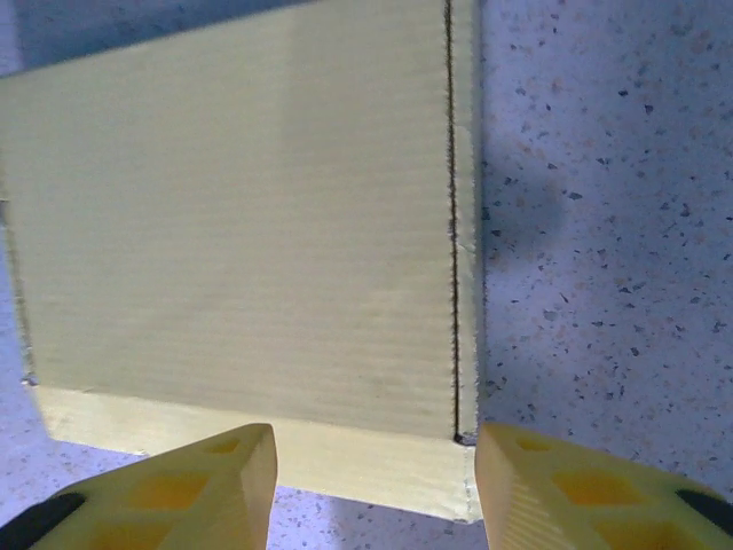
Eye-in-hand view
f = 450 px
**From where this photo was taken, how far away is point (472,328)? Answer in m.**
Roughly 0.127 meters.

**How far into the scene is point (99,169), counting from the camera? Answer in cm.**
Roughly 16.9 centimeters.

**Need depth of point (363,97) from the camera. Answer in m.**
Roughly 0.129 meters.

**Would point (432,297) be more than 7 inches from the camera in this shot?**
Nope.

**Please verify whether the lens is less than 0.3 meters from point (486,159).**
Yep.

